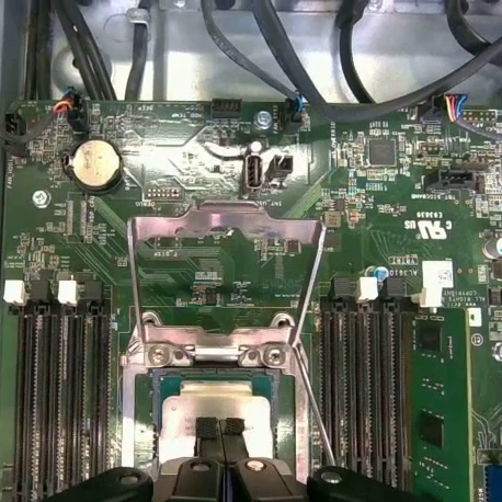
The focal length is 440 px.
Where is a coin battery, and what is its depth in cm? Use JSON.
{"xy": [94, 164], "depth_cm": 17.9}
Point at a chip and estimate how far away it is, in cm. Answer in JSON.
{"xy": [215, 398], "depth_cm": 17.0}
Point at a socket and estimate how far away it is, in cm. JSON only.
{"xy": [215, 353], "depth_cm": 17.4}
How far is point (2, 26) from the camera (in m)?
0.18
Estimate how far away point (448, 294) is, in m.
0.18
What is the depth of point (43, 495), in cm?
17.2
